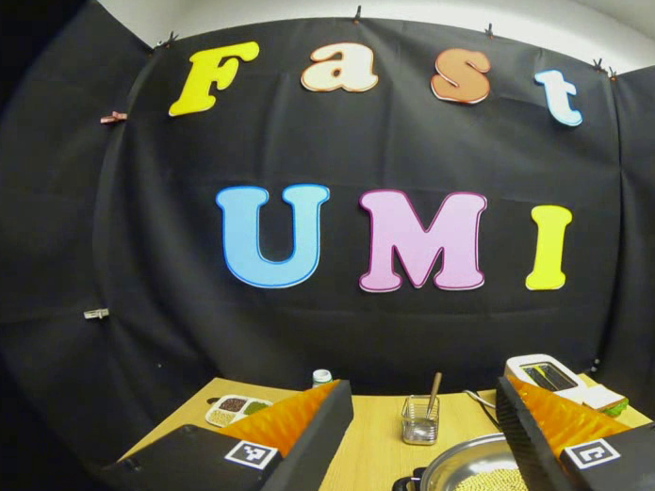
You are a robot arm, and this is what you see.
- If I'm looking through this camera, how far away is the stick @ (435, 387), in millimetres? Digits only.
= 573
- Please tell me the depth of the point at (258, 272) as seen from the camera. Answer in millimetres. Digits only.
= 831
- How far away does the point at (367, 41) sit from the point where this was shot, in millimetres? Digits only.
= 770
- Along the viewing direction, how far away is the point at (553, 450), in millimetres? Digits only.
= 51
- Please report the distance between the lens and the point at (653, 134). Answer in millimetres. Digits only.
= 515
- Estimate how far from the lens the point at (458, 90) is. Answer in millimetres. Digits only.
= 734
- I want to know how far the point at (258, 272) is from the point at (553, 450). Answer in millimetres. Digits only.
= 821
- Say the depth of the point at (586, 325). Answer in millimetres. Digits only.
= 696
